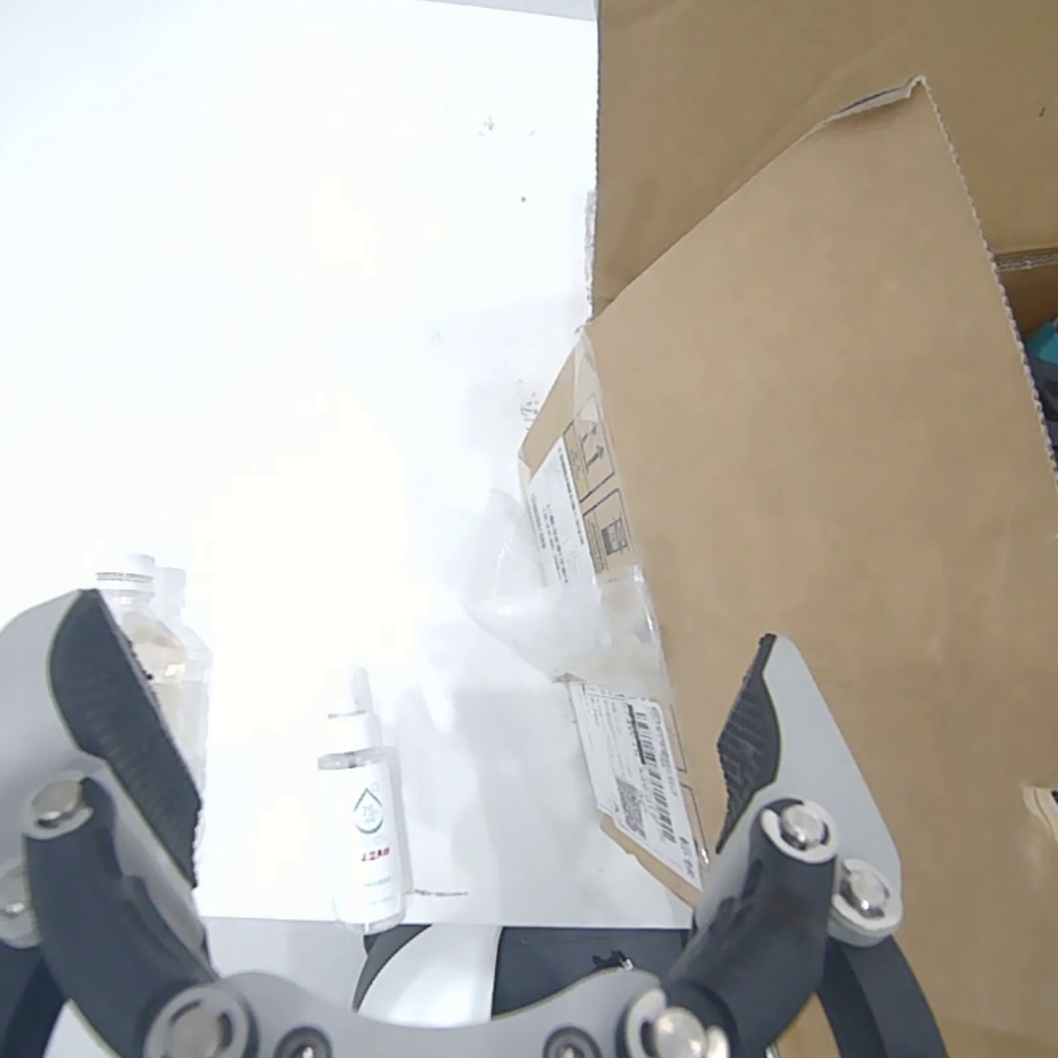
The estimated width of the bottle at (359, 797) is 0.041 m.
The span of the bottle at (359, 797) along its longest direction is 0.139 m.
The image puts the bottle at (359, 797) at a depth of 0.336 m.
